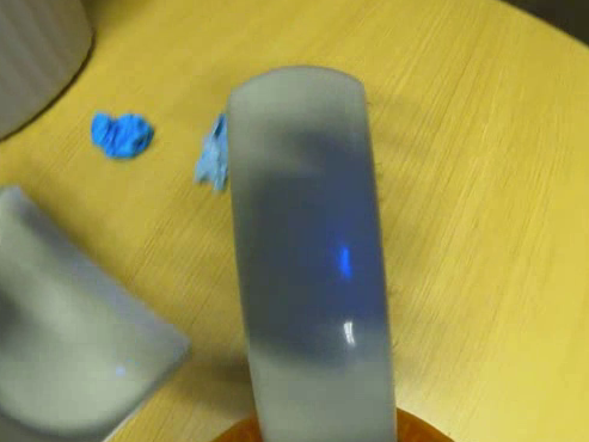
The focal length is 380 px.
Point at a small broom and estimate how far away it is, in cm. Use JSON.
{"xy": [308, 262], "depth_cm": 8.4}
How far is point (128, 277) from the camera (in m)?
0.20
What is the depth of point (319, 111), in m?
0.09
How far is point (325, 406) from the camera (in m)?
0.09
